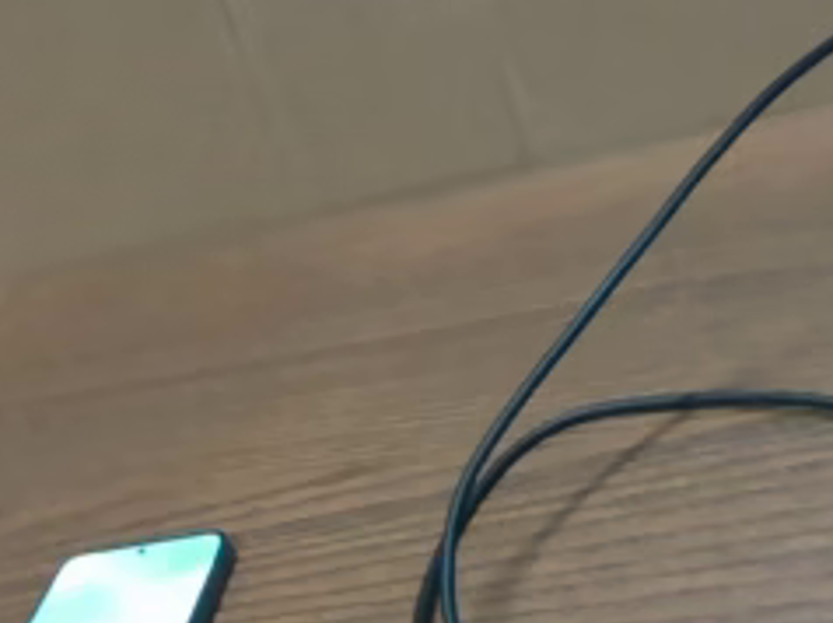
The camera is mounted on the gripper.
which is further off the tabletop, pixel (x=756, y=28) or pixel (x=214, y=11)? Pixel (x=214, y=11) is higher.
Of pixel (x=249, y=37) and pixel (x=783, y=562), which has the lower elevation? It's pixel (x=783, y=562).
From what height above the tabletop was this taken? It's 256 millimeters up.
